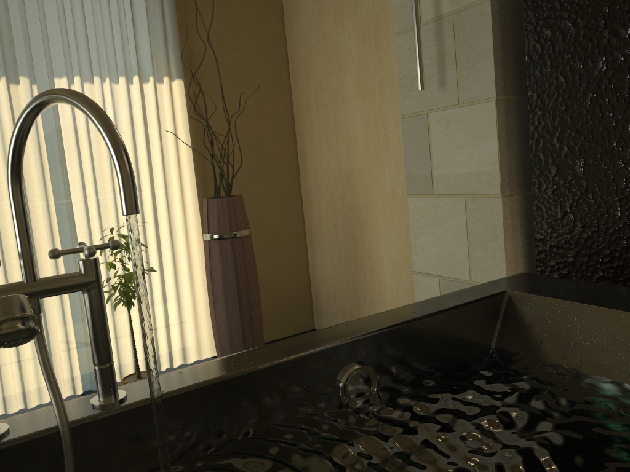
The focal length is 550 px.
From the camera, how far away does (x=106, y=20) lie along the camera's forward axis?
9.22ft

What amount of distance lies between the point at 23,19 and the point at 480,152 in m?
2.23

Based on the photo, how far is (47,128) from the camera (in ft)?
8.87

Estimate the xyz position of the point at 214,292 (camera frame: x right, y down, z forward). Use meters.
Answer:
(-0.45, 0.29, 2.46)

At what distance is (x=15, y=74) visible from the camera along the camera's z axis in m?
2.61

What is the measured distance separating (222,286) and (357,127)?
1.12 meters

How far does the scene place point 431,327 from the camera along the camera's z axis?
1142 millimetres

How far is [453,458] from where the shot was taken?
2.63 ft

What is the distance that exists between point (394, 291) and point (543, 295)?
1662 millimetres

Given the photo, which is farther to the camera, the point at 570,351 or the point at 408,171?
the point at 408,171

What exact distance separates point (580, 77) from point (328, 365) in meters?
1.09

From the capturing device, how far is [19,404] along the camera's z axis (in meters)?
2.70

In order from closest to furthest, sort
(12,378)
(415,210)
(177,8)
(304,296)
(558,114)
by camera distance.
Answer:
(558,114), (415,210), (12,378), (177,8), (304,296)

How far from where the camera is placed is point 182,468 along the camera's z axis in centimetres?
85

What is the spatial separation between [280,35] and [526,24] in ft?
6.71

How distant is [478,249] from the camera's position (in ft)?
6.18

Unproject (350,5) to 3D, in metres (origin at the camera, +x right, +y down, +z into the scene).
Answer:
(0.19, -1.15, 2.81)

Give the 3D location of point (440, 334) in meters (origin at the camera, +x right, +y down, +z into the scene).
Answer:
(0.27, 0.23, 1.16)

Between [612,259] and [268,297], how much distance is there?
2.25 metres

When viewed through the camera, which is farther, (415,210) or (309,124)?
(309,124)

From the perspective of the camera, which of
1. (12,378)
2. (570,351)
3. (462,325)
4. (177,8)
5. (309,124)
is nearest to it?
(570,351)

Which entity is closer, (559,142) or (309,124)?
(559,142)

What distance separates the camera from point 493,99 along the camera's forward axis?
1.74 m
